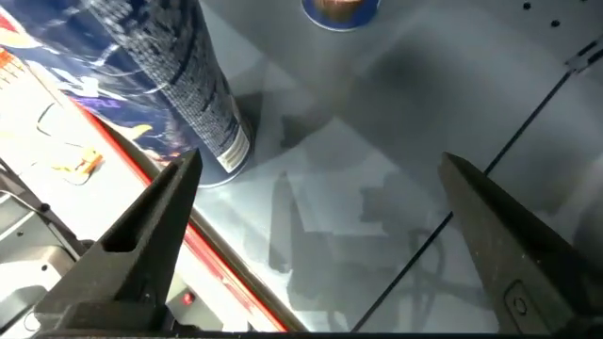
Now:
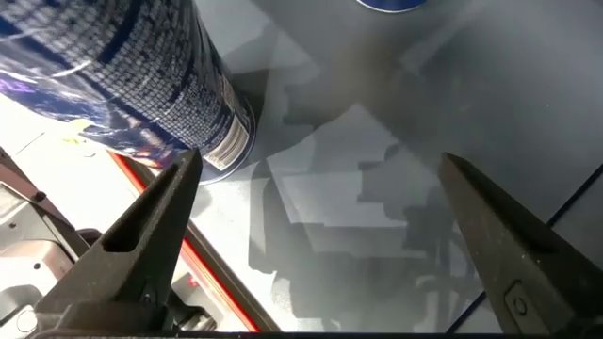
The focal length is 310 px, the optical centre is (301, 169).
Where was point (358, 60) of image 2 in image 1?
[331, 80]
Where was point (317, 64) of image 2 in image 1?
[299, 86]
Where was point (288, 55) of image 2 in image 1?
[276, 81]
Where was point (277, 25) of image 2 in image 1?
[265, 59]
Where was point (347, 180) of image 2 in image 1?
[330, 172]
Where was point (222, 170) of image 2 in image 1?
[229, 172]
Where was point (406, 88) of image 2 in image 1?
[370, 97]
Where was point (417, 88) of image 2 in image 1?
[379, 97]
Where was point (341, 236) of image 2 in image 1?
[329, 217]
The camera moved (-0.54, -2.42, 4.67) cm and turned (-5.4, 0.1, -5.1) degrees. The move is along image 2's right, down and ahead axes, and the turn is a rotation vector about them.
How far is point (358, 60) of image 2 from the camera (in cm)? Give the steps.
Same point in image 1: (331, 80)
Lens distortion: small
With the camera's turn undone = (331, 80) rotated by (5.4, -0.1, 5.1) degrees = (341, 51)
Shift in x = 341 - 358 = -17 px
Pixels from centre = 341 - 301 = 40 px
Depth = (focal length * move right - pixels from centre * move ahead) / shift = (310 * (-0.54) - 40 * 4.67) / (-17) = (-167.4 - 186.8) / (-17) = -354.2 / (-17) = 20.8 cm
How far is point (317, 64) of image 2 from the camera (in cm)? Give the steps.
Same point in image 1: (299, 86)
Lens distortion: small
With the camera's turn undone = (299, 86) rotated by (5.4, -0.1, 5.1) degrees = (307, 54)
Shift in x = 307 - 317 = -10 px
Pixels from centre = 307 - 301 = 6 px
Depth = (focal length * move right - pixels from centre * move ahead) / shift = (310 * (-0.54) - 6 * 4.67) / (-10) = (-167.4 - 28.02) / (-10) = -195.42 / (-10) = 19.5 cm
